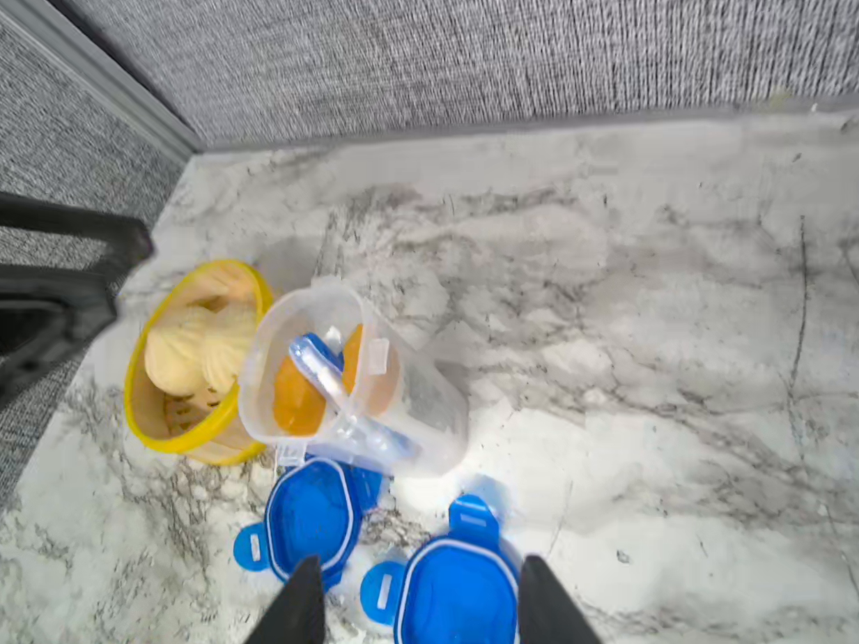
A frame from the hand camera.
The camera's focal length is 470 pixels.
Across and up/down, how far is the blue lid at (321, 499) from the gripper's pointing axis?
Go 80 millimetres left and 186 millimetres down.
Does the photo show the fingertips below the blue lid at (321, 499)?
Yes.
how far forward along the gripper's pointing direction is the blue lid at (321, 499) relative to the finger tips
That'd be 200 millimetres.
